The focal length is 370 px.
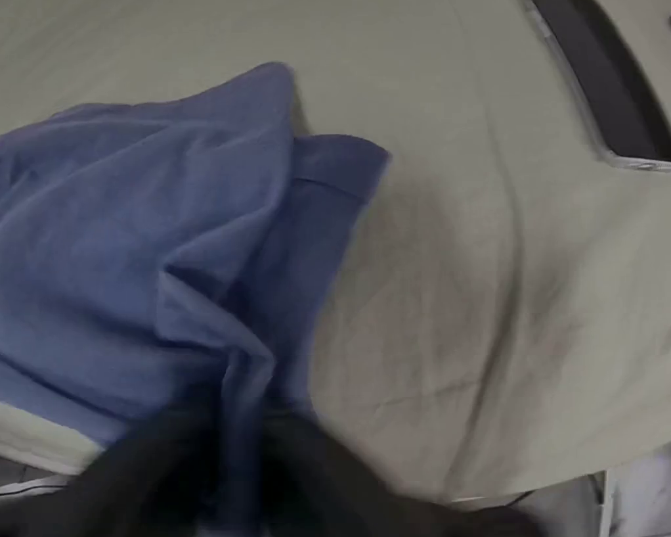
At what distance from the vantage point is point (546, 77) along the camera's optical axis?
0.569 feet

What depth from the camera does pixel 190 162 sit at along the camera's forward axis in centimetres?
14.9

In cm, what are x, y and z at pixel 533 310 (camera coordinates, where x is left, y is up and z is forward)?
(-8.2, -1.8, 14.2)

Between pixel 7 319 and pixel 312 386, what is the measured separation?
15.3 centimetres

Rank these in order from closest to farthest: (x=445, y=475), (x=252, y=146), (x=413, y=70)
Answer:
(x=445, y=475), (x=252, y=146), (x=413, y=70)

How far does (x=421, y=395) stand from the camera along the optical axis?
0.448 feet

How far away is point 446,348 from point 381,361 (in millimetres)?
26

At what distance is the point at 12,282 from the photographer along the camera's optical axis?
137 mm

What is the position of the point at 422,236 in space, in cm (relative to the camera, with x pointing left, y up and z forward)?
(-3.6, 1.2, 15.2)

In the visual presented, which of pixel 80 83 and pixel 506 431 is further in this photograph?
pixel 80 83

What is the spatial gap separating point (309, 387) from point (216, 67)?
174 mm

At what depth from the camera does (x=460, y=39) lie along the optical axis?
0.182 m

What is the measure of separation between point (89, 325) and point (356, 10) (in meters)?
0.228

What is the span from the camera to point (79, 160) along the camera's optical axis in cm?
15.9

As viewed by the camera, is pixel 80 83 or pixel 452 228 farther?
pixel 80 83

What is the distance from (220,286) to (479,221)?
0.109 meters

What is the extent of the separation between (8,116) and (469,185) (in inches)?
12.29

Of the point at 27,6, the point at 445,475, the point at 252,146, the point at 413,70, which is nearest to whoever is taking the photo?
the point at 445,475

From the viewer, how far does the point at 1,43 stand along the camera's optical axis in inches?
8.69

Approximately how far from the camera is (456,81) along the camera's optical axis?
0.174 meters

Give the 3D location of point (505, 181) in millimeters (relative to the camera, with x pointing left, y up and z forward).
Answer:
(-78, 36, 157)

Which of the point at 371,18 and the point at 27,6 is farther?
the point at 27,6

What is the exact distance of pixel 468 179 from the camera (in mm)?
158
